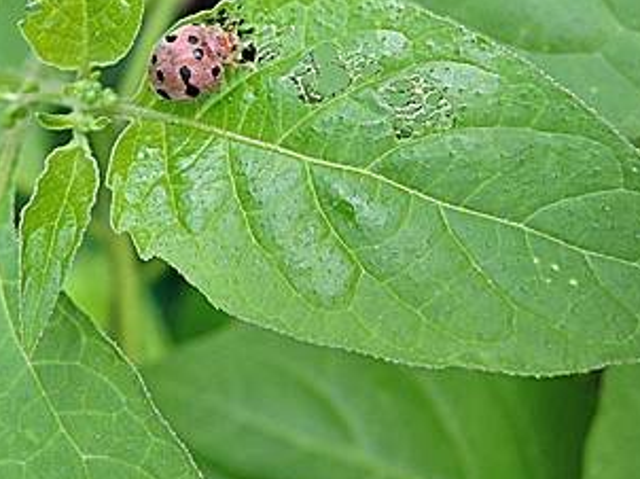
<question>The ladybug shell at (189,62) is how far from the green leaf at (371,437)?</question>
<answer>~56 mm.</answer>
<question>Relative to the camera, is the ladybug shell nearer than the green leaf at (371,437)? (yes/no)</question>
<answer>Yes.</answer>
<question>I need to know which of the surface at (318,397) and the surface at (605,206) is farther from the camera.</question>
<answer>The surface at (318,397).</answer>
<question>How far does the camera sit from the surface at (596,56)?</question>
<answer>~149 mm.</answer>
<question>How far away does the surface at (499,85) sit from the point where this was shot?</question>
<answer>~131 mm.</answer>
